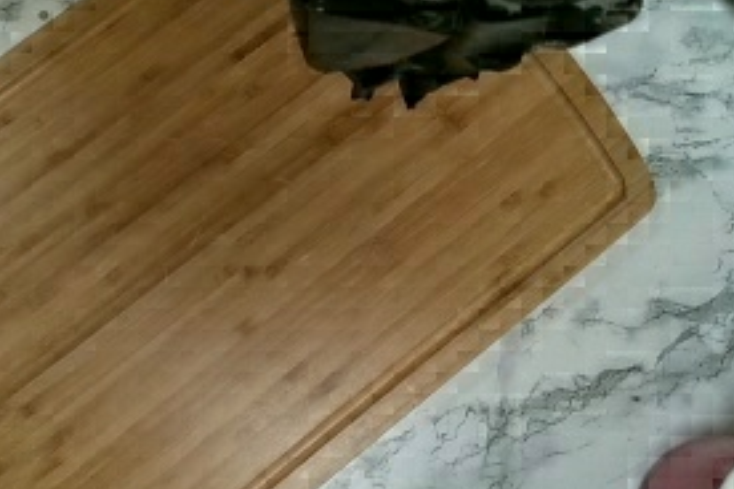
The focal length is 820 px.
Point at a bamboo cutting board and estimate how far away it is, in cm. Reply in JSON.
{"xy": [203, 272], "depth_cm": 44.4}
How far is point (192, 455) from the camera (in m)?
0.426
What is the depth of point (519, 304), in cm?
44.4
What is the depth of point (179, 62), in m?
0.468
